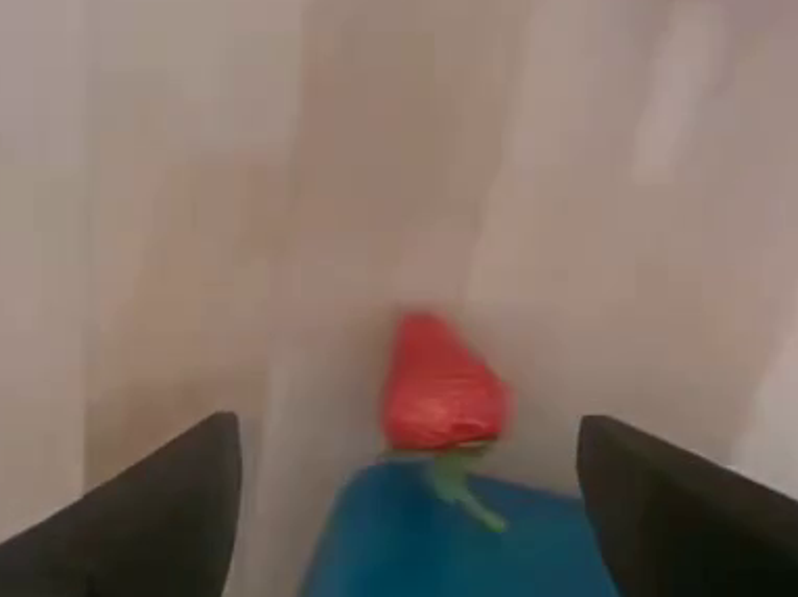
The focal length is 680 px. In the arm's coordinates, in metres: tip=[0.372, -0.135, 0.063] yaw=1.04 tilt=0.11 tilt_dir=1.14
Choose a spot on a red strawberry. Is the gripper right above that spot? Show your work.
Red strawberry: pixel (448, 399)
Going straight down, the gripper lands at: (341, 305)
Gap right in the picture ≈ 0.022 m
Gap up in the picture ≈ -0.015 m
Picture right, in the arm's axes = (cos(yaw), sin(yaw)) = (cos(1.04), sin(1.04)) = (0.506, 0.862)
Picture up, in the arm's axes = (-sin(yaw), cos(yaw)) = (-0.862, 0.506)
Move = gap right × picture right + gap up × picture up = 0.022 × (0.506, 0.862) + (-0.015) × (-0.862, 0.506) = (0.024, 0.011) m
Target = tip + move = (0.372, -0.135) + (0.024, 0.011) = (0.396, -0.124) m
Length of the move = √(0.024² + 0.011²) = 0.026 m
Lined up (within 0.02 m)? 0.026 ≥ 0.02, so no
